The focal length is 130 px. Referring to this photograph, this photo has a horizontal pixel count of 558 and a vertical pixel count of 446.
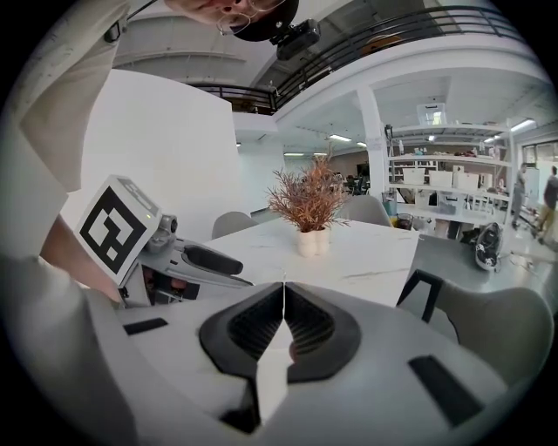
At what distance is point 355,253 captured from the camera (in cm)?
34.9

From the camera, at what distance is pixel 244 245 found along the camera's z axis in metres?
0.57

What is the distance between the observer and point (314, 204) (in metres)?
0.30

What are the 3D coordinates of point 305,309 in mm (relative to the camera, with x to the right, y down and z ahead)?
(16, 61, 78)

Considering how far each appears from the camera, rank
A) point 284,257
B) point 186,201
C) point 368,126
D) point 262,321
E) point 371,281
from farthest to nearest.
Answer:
point 368,126 → point 186,201 → point 284,257 → point 371,281 → point 262,321

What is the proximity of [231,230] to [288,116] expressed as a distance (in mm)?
3116

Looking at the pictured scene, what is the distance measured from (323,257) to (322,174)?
0.23 metres

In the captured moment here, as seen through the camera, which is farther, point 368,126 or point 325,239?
point 368,126

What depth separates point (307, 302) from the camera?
76 millimetres

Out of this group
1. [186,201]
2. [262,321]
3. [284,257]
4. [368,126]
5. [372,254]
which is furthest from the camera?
[368,126]

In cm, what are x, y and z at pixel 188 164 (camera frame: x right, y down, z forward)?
(-89.7, -53.3, 106.1)

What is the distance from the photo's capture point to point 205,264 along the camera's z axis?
0.579ft

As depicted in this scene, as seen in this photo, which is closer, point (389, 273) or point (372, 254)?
point (389, 273)

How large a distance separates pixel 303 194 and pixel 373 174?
6.673ft

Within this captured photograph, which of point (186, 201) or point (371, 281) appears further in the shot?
point (186, 201)

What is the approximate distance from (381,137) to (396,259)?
211.8 cm

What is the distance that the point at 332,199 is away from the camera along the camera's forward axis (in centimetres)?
30.4

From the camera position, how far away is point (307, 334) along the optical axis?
74 mm

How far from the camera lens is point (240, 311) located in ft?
0.21

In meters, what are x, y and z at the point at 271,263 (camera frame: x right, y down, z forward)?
(-0.032, 0.138, 0.397)

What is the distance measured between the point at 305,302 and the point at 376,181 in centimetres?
224.3

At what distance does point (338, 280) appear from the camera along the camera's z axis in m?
0.27

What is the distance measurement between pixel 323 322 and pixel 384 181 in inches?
88.42
